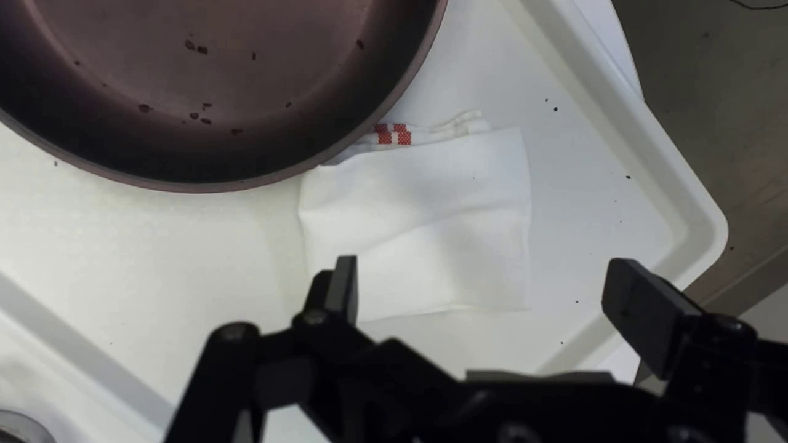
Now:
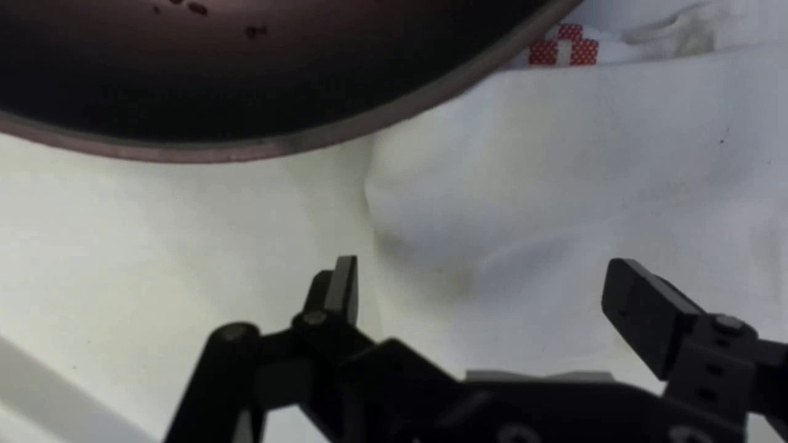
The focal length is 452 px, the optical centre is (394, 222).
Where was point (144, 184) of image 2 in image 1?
[165, 217]
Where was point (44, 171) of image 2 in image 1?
[104, 211]
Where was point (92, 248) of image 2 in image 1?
[127, 259]
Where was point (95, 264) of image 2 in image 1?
[128, 270]
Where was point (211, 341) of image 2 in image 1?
on the gripper
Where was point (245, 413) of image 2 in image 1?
on the gripper
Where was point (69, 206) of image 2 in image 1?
[116, 232]
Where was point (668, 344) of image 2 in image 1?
on the gripper
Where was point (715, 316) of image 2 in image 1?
on the gripper
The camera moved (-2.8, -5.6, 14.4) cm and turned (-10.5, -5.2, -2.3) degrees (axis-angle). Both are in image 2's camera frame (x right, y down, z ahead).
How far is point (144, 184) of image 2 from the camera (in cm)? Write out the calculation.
Same point in image 1: (165, 217)
Lens distortion: small
Without the rotation = (165, 217) rotated by (10.5, 5.2, 2.3) degrees = (212, 127)
Parallax in x = 212 - 144 = 68 px
Pixels from centre = 212 - 394 = -182 px
Depth = (focal length × move right - pixels from centre × move ahead) / parallax = (452 × (-2.8) - (-182) × 14.4) / 68 = (-1265.6 - (-2620.8)) / 68 = 1355.2 / 68 = 19.9 cm
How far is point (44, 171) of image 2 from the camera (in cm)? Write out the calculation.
Same point in image 1: (104, 211)
Lens distortion: small
Without the rotation = (104, 211) rotated by (10.5, 5.2, 2.3) degrees = (155, 119)
Parallax in x = 155 - 44 = 111 px
Pixels from centre = 155 - 394 = -239 px
Depth = (focal length × move right - pixels from centre × move ahead) / parallax = (452 × (-2.8) - (-239) × 14.4) / 111 = (-1265.6 - (-3441.6)) / 111 = 2176 / 111 = 19.6 cm
